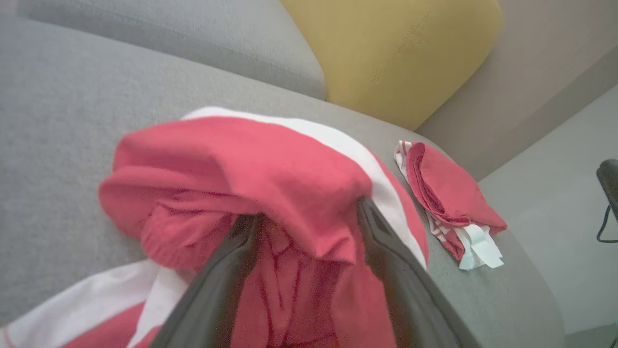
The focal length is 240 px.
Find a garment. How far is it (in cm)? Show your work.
Pixel: (464, 220)
Edge pixels: (406, 141), (496, 267)
Apparent size = √((496 − 406)² + (267 − 141)²) = 155 px
True size ≈ 19.0 cm
Depth = focal length × true size ÷ apparent size = 240 × 19.0 ÷ 155 = 29.4 cm
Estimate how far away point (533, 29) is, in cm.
53.7
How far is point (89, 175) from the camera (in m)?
0.134
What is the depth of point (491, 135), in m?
0.610
